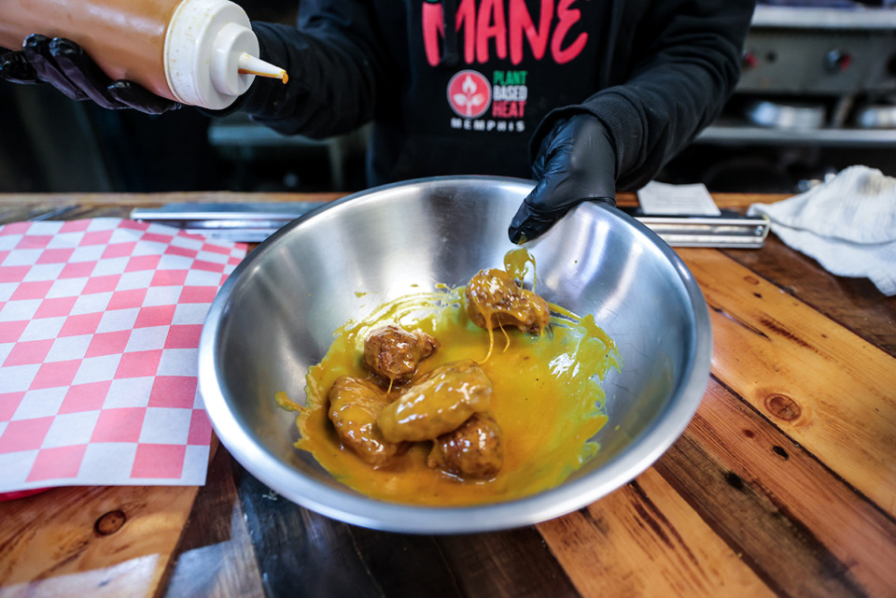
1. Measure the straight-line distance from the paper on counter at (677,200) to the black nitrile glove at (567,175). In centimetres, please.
~22.6cm
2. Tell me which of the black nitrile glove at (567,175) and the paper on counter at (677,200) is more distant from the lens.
the paper on counter
